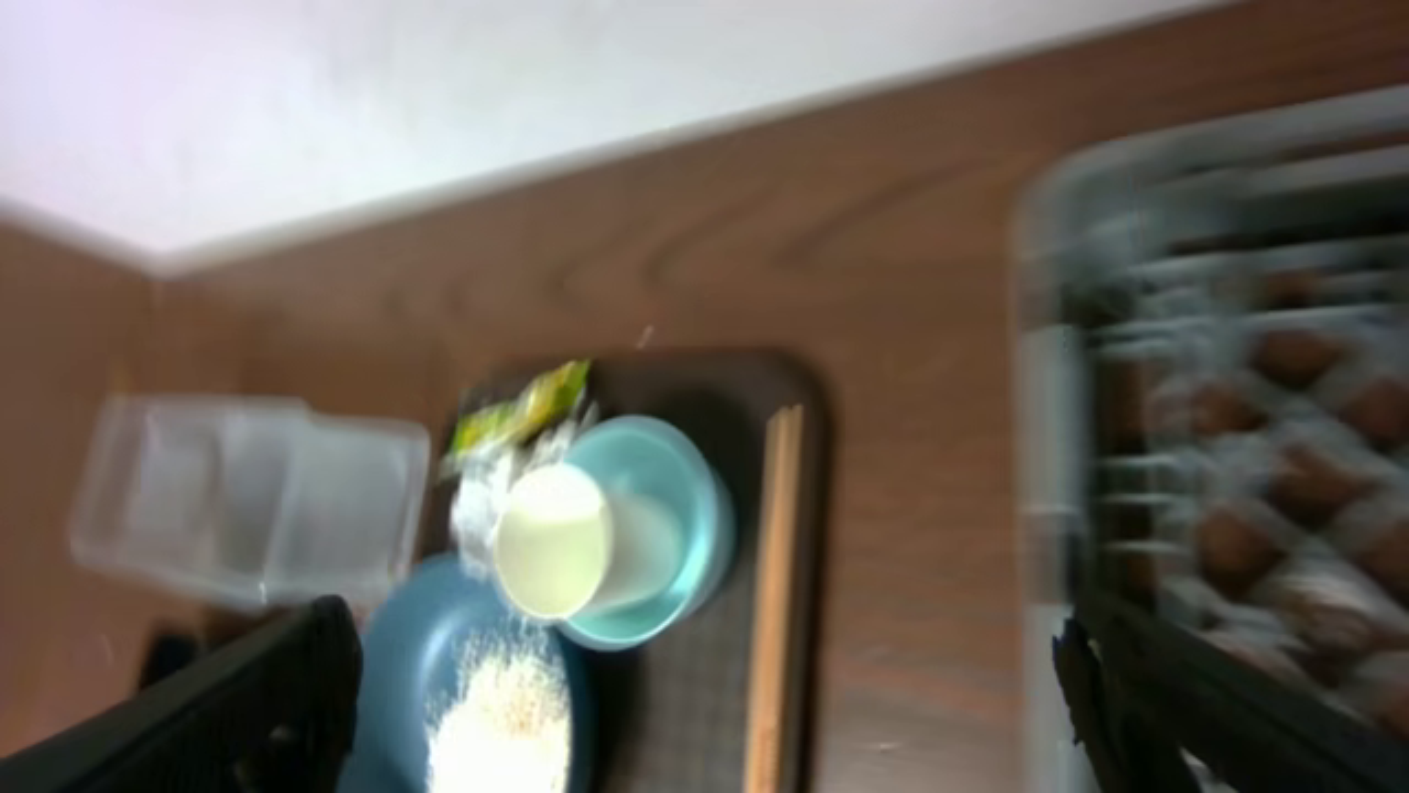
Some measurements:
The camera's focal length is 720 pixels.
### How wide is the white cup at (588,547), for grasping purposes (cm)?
about 9.3 cm

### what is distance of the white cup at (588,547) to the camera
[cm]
about 34.7 cm

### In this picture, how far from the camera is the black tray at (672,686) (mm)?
about 401 mm

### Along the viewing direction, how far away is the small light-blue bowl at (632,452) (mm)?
about 400 mm

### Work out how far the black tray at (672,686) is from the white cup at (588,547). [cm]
about 11.2 cm

